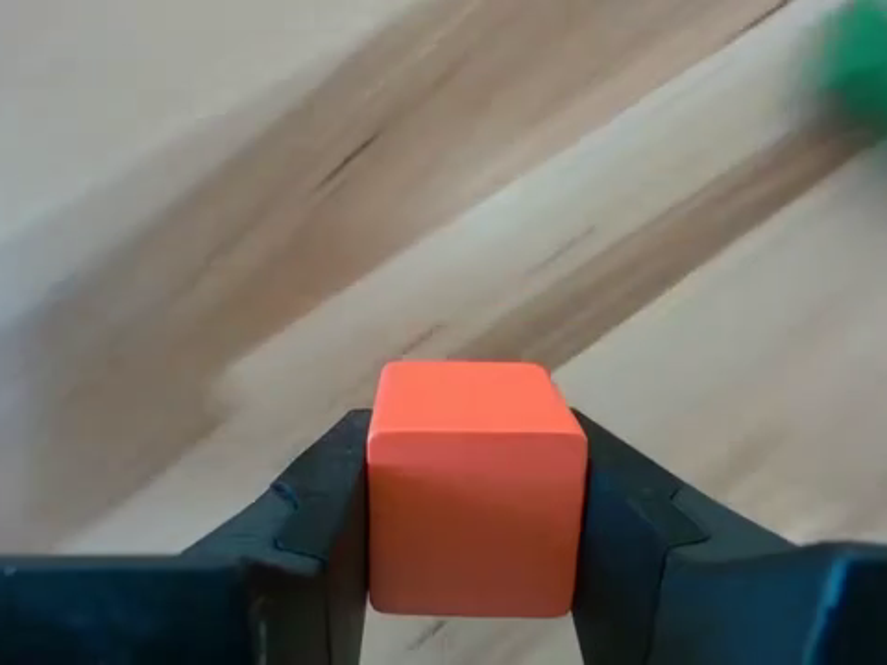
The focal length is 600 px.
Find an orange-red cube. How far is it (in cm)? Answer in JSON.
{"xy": [472, 483], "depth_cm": 8.1}
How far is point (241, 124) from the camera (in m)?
0.122
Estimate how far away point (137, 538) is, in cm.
12.7
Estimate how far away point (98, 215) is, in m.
0.118
